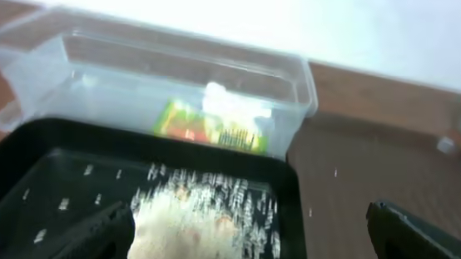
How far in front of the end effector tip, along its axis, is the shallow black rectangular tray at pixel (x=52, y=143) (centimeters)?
I'd say 16.6 cm.
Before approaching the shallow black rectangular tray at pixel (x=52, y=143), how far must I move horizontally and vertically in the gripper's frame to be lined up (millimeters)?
It's 204 mm left and 72 mm down in the gripper's frame.
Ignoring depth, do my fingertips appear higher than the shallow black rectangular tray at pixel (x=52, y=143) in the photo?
No.
